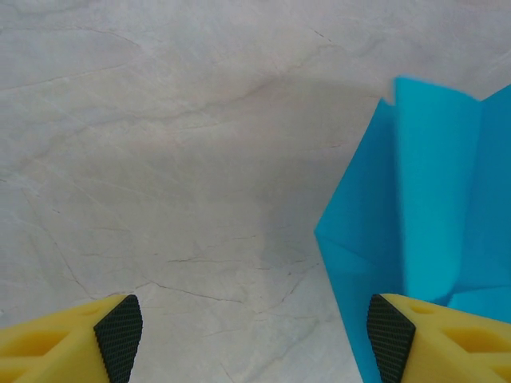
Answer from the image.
> In the left-right direction, how far is the paper at pixel (x=431, y=223) from the fingers in cm?
8 right
> camera to the paper at pixel (x=431, y=223) distance pls
(Unit: cm) Number only.
13
